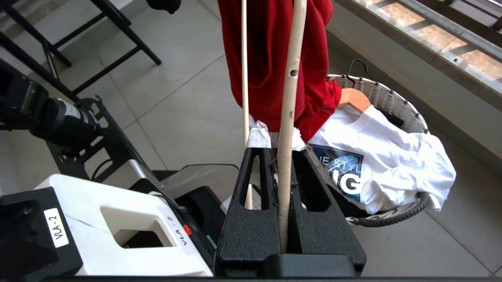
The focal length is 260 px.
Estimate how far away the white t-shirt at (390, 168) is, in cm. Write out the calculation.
Real span ≈ 29.7 cm
Opposite edges: (316, 133), (446, 196)
Span in the image = sqrt((446 - 316)^2 + (196 - 133)^2) = 144 px
Distance from the camera = focal length * real span / span in the image = 260 * 29.7 / 144 = 53.6 cm
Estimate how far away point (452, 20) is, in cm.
66.4
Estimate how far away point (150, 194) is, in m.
0.472
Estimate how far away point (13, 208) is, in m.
0.226
